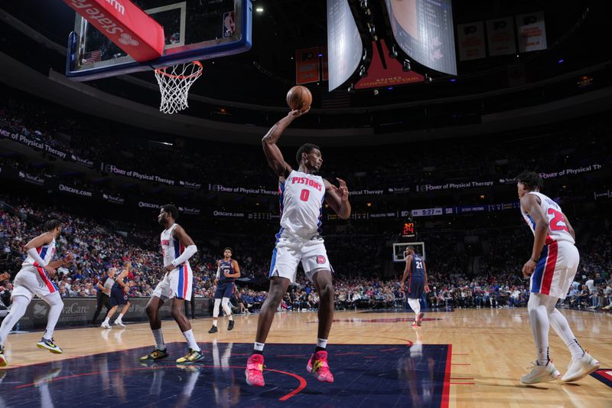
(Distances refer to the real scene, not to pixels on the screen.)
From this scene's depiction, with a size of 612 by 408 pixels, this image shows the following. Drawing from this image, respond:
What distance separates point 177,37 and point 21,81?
2197cm

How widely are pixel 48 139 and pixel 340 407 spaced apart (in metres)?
25.6

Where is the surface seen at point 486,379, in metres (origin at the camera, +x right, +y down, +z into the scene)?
(1.63, 1.59, 3.93)

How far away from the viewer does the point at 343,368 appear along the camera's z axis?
457 centimetres

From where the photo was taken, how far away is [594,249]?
26859 millimetres

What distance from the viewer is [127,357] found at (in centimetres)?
565

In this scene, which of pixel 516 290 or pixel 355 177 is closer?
pixel 516 290

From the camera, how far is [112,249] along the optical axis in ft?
73.1

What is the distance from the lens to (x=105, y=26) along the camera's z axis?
665 cm

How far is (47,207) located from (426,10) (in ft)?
71.2

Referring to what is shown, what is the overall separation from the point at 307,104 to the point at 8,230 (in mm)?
17697

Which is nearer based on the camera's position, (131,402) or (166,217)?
(131,402)

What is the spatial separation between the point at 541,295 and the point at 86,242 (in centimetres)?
2140

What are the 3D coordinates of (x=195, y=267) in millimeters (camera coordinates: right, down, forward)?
(-6522, 3746, 25594)

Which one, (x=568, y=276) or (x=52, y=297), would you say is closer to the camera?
(x=568, y=276)

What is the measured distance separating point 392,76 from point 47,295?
14.8 meters

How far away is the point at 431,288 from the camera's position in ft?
83.8

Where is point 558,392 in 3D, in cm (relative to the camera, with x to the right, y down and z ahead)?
(199, 148, 341)

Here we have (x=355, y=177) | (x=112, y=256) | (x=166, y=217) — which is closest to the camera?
(x=166, y=217)

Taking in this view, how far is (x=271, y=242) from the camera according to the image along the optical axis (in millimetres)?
34906

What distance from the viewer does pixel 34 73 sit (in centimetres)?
2297

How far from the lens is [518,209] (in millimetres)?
31891

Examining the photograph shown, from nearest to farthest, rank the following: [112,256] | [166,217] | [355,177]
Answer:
[166,217] → [112,256] → [355,177]
